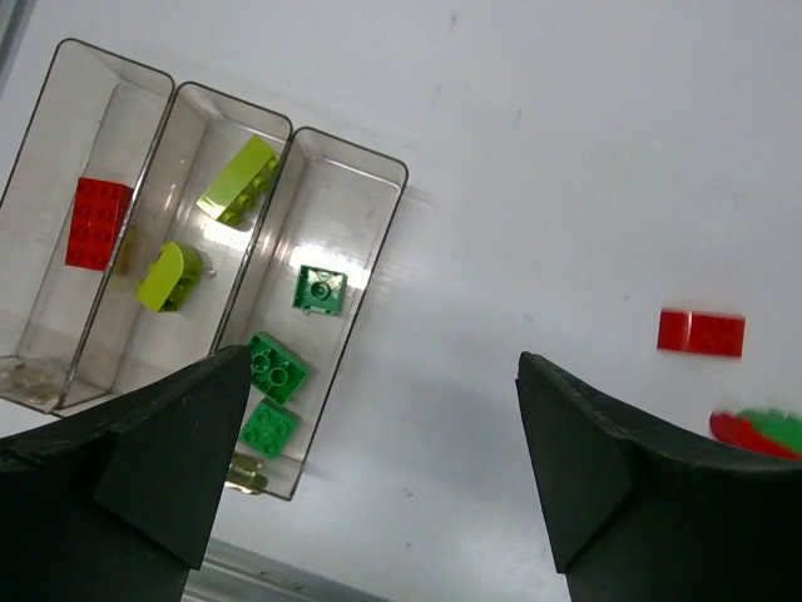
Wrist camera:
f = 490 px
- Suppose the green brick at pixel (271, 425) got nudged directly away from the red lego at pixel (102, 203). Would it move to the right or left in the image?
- right
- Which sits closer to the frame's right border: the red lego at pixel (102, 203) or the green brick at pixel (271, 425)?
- the green brick
